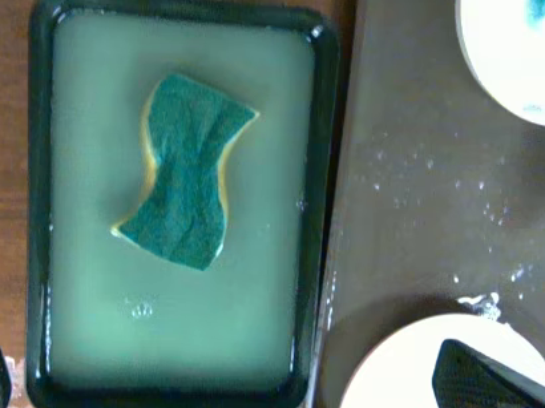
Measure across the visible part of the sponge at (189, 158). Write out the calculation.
Physical size ≈ 12.5 cm
Edges: (162, 258), (209, 86)
Size in pixels = √((209 − 162)² + (258 − 86)²) = 178 px
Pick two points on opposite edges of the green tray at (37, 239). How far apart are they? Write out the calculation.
Physical size ≈ 21.2 cm
Edges: (29, 201), (331, 204)
Size in pixels = √((331 − 29)² + (204 − 201)²) = 302 px
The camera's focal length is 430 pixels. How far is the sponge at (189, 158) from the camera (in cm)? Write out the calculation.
Distance = focal length × physical size ÷ size in pixels = 430 × 12.5 ÷ 178 = 30.2 cm
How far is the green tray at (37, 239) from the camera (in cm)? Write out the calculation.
Distance = focal length × physical size ÷ size in pixels = 430 × 21.2 ÷ 302 = 30.2 cm
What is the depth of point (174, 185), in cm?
30.4
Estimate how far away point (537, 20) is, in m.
0.321
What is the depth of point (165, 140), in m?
0.301
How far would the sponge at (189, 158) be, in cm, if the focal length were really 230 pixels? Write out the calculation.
Distance = focal length × physical size ÷ size in pixels = 230 × 12.5 ÷ 178 = 16.2 cm
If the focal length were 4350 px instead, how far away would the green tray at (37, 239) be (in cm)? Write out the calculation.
Distance = focal length × physical size ÷ size in pixels = 4350 × 21.2 ÷ 302 = 305.4 cm
